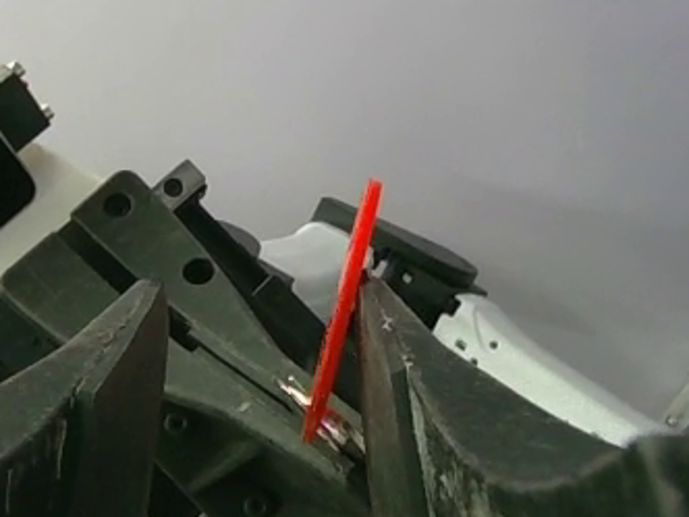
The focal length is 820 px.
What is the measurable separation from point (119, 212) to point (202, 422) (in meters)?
0.062

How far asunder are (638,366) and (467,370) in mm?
748

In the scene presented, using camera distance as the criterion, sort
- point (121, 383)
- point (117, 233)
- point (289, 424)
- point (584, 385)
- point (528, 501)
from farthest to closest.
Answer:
1. point (584, 385)
2. point (117, 233)
3. point (289, 424)
4. point (121, 383)
5. point (528, 501)

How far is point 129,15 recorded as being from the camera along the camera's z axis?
0.659 m

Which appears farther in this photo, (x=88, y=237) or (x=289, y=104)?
(x=289, y=104)

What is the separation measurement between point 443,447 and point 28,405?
0.148 feet

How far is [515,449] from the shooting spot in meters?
0.076

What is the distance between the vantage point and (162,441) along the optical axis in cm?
21.7

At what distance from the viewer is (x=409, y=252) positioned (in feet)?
1.909

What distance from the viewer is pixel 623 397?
810 mm

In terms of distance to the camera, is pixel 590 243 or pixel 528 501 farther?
pixel 590 243

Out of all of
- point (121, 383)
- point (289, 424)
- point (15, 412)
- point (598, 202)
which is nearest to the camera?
point (15, 412)

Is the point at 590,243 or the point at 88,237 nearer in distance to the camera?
the point at 88,237

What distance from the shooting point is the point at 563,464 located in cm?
7.0

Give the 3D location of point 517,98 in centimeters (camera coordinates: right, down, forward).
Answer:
(14.4, -13.4, 68.1)

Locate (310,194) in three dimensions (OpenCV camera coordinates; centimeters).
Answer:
(-3.1, -5.8, 72.7)

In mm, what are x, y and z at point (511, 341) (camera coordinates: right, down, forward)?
(108, 53, 547)

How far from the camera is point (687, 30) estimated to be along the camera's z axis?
650mm

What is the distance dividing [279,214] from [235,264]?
49.3 centimetres

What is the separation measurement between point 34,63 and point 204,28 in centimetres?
15.5

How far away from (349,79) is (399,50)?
48 millimetres

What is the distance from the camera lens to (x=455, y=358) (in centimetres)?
10.7

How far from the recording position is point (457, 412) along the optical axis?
0.087 meters
